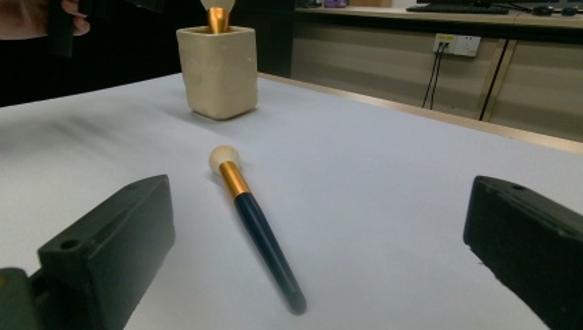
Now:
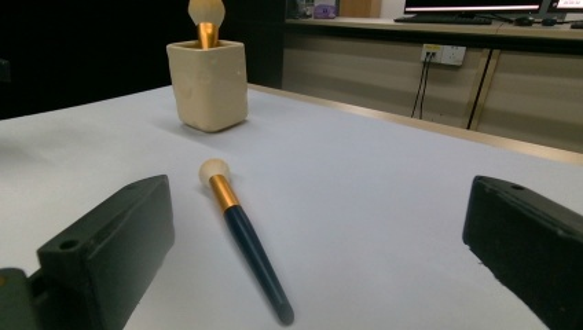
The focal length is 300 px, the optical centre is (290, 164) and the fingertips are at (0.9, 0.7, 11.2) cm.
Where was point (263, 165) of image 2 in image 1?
[273, 153]
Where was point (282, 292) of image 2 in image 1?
[294, 280]
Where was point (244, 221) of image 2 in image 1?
[255, 209]
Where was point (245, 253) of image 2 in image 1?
[256, 241]
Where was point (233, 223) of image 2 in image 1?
[243, 211]
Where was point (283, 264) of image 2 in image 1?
[294, 253]
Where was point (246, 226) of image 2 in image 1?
[257, 213]
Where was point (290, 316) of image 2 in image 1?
[302, 306]
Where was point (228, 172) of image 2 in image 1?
[238, 159]
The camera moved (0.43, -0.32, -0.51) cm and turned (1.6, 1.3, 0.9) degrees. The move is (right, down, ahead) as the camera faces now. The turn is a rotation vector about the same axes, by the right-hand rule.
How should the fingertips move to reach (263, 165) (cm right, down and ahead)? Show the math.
Same point in image 1: (273, 153)
Lens distortion: small
Without the rotation = (273, 153) rotated by (-1.6, -1.3, -0.9) degrees = (266, 162)
Disparity in x = 266 - 263 = 3 px, too small to triangulate
Depth ≈ 32.4 cm
Right of the camera = (x - centre x) · depth / focal length = (263 - 290) · 32.4 / 300 = -2.9 cm
Down from the camera = (y - centre y) · depth / focal length = (165 - 164) · 32.4 / 300 = 0.1 cm
From the fingertips = (right, down, depth) - fingertips = (-2.9, 0.1, 32.4) - (0.9, 0.7, 11.2) = (-3.8, -0.6, 21.2) cm
Between the fingers? no
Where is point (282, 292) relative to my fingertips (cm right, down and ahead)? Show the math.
Same point in image 1: (294, 280)
Lens distortion: small
Without the rotation = (294, 280) rotated by (-1.6, -1.3, -0.9) degrees = (289, 290)
Disparity in x = 289 - 282 = 7 px, too small to triangulate
Depth ≈ 17.4 cm
Right of the camera = (x - centre x) · depth / focal length = (282 - 290) · 17.4 / 300 = -0.5 cm
Down from the camera = (y - centre y) · depth / focal length = (292 - 164) · 17.4 / 300 = 7.4 cm
From the fingertips = (right, down, depth) - fingertips = (-0.5, 7.4, 17.4) - (0.9, 0.7, 11.2) = (-1.4, 6.7, 6.2) cm
Between the fingers? no
